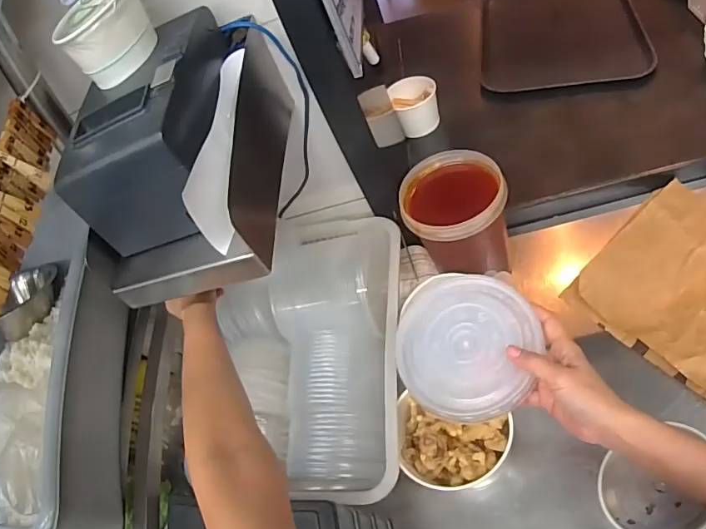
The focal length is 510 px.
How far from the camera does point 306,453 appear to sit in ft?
1.892

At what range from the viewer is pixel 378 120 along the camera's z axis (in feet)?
2.857

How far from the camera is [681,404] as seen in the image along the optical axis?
0.526 m

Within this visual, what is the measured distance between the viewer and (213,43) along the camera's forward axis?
1.618 ft

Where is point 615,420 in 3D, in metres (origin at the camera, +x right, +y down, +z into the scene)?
(0.204, 0.133, 0.364)

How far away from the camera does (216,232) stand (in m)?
0.438

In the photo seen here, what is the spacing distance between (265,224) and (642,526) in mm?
476

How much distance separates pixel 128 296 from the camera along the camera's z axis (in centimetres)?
51.4

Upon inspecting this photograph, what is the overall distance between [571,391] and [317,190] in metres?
0.442

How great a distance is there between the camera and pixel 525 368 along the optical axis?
0.421m

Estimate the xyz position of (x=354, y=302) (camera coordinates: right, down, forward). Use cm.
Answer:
(0.1, 4.7, 65.0)

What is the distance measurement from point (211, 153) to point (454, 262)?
1.195 ft

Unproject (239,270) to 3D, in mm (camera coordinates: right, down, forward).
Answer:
(-105, 6, 461)

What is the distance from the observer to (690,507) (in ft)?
1.315

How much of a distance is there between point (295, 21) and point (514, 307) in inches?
14.96

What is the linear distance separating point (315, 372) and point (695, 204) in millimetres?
602

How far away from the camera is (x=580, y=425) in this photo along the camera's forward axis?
392 mm
